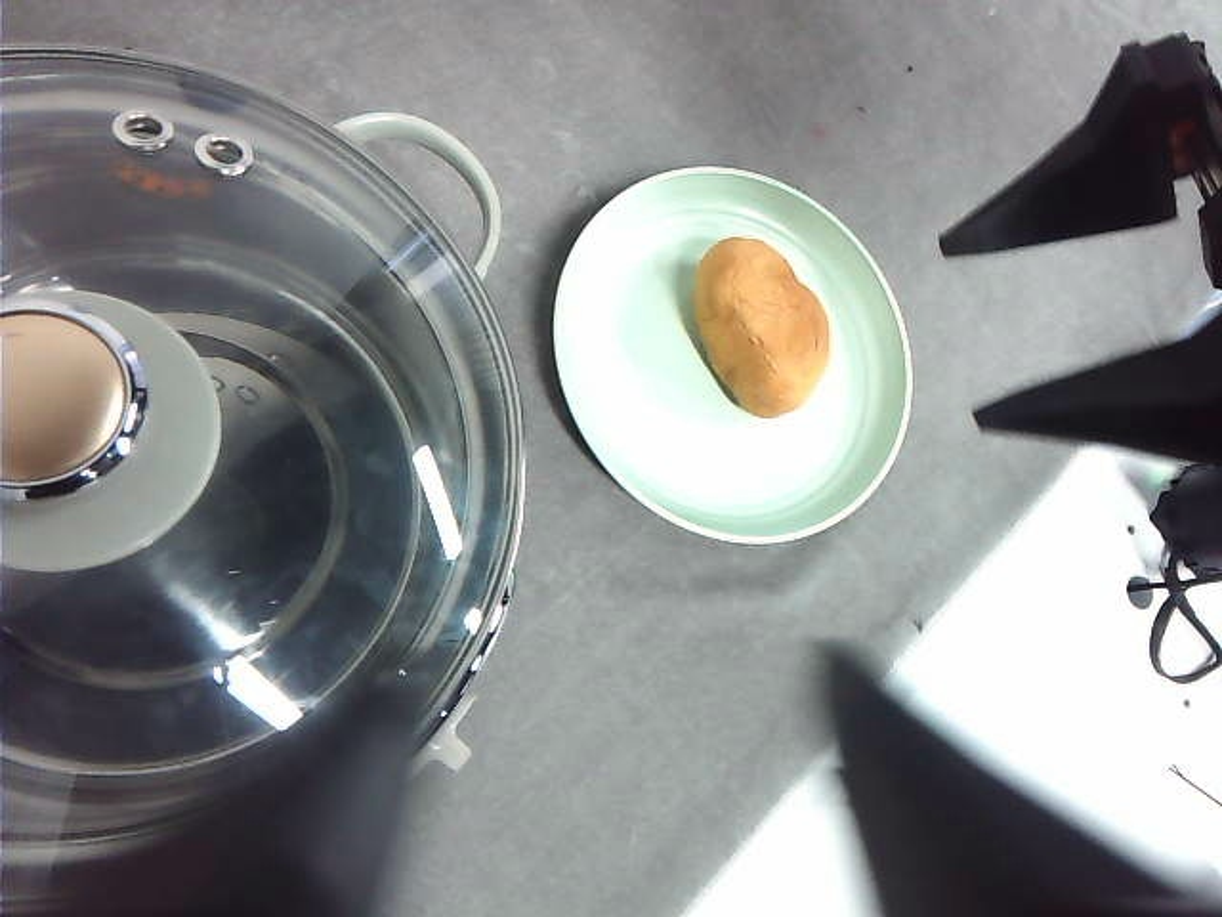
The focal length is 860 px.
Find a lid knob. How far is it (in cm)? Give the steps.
Position in the image: (73, 392)
Edges: (73, 312), (73, 490)
Apparent span = 490 - 312 = 178 px
Real span ≈ 4.1 cm
Distance = focal length × real span / apparent span = 860 × 4.1 / 178 = 19.8 cm
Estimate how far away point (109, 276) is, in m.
0.321
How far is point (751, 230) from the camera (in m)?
0.494
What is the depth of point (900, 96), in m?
0.557
